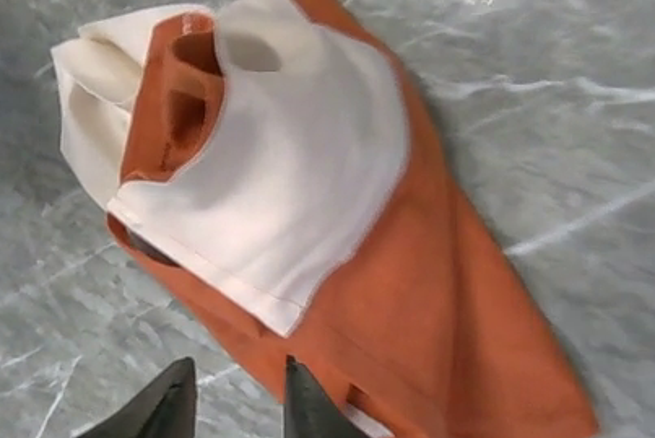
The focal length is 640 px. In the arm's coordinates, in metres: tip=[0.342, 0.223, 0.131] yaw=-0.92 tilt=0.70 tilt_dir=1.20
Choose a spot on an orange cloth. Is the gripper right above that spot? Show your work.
Orange cloth: pixel (426, 336)
Spot straight below the gripper: (333, 294)
Error right in the picture ≈ 0.029 m
Error up in the picture ≈ -0.017 m
Picture right, in the arm's axes = (cos(yaw), sin(yaw)) = (cos(-0.92), sin(-0.92)) = (0.606, -0.796)
Picture up, in the arm's axes = (-sin(yaw), cos(yaw)) = (0.796, 0.606)
Move = error right · picture right + error up · picture up = 0.029 · (0.606, -0.796) + (-0.017) · (0.796, 0.606) = (0.004, -0.033) m
Goal = tip + move = (0.342, 0.223) + (0.004, -0.033) = (0.346, 0.190) m
Distance to move = √(0.004² + (-0.033)²) = 0.033 m
Lined up (within 0.02 m)? 0.033 ≥ 0.02, so no
